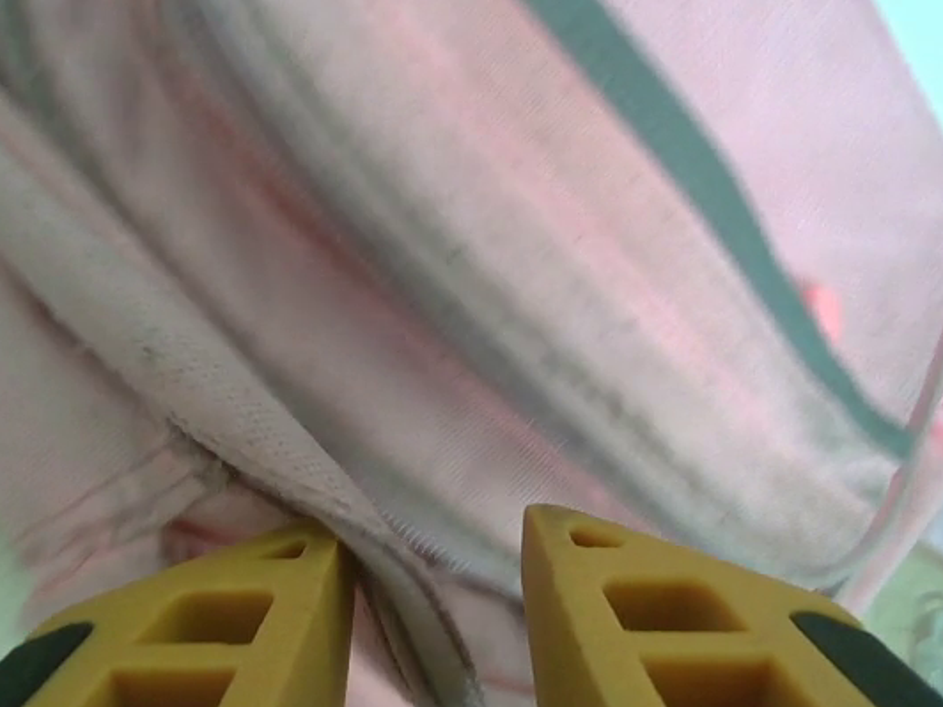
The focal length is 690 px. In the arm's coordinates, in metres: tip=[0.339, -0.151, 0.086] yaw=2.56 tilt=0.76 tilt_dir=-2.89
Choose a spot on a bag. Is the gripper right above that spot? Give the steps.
Bag: at (224, 397)
Spot straight below the gripper: (377, 513)
Gap right in the image ≈ -0.028 m
Gap up in the image ≈ 0.020 m
Image right, in the arm's axes = (cos(yaw), sin(yaw)) = (cos(2.56), sin(2.56)) = (-0.836, 0.549)
Image up, in the arm's axes = (-sin(yaw), cos(yaw)) = (-0.549, -0.836)
Move = gap right * image right + gap up * image up = -0.028 * (-0.836, 0.549) + 0.020 * (-0.549, -0.836) = (0.012, -0.032) m
Target = tip + move = (0.339, -0.151) + (0.012, -0.032) = (0.351, -0.183) m
Distance to move = sqrt(0.012^2 + (-0.032)^2) = 0.034 m
Lined up (within 0.02 m)? 0.034 >= 0.02, so no
